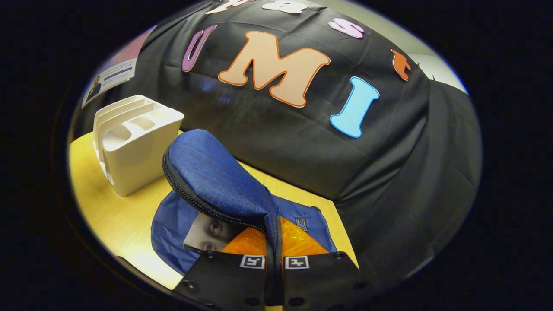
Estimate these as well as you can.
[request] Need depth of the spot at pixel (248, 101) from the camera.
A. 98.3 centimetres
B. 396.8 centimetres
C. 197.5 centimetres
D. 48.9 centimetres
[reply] D
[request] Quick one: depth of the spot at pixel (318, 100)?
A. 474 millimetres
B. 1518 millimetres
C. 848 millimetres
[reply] A
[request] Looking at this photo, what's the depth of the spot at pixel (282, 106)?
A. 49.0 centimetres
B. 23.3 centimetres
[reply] A
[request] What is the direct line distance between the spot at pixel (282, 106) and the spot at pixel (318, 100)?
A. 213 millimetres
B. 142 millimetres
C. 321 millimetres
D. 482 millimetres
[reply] B
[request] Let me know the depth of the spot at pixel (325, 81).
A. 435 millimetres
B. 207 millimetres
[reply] A
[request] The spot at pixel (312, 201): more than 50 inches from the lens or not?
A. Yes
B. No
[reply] B
